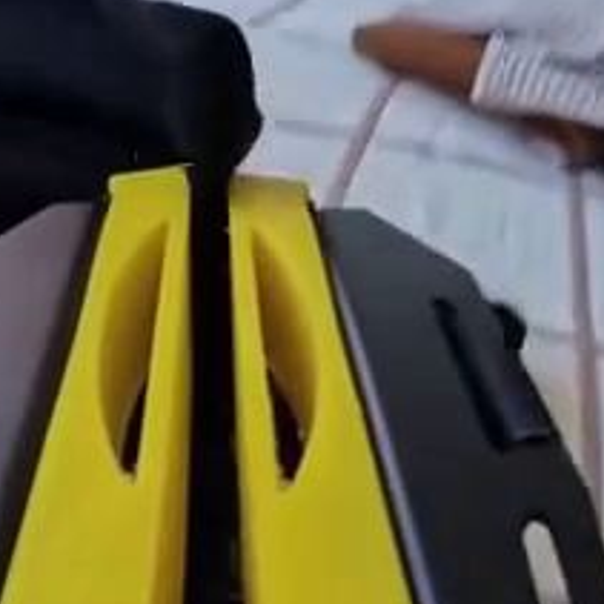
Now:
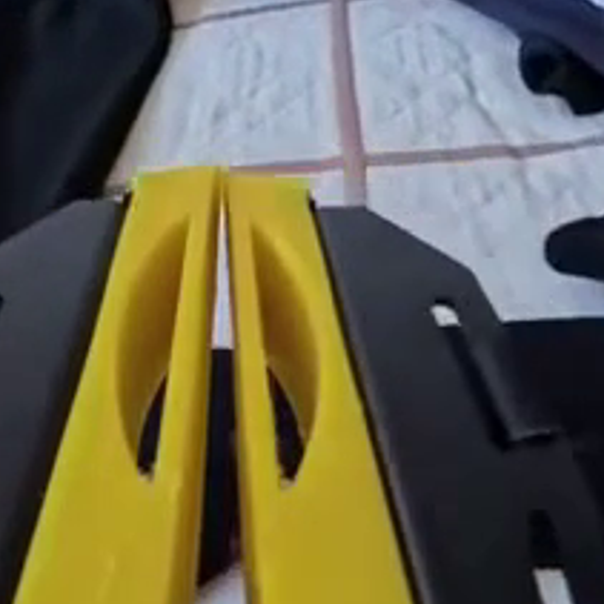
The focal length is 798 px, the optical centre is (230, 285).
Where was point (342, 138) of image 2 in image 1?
[575, 320]
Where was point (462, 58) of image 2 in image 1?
out of view
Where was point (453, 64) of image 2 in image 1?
out of view
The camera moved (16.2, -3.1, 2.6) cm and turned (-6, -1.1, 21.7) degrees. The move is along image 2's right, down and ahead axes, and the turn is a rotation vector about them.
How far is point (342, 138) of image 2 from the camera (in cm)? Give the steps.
Match in image 1: (575, 320)
Lens distortion: too large to triangulate
Depth by eye ≈ 48.7 cm
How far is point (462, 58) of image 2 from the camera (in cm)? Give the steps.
Match in image 1: out of view, so can't triangulate
Depth by eye ≈ 51.7 cm
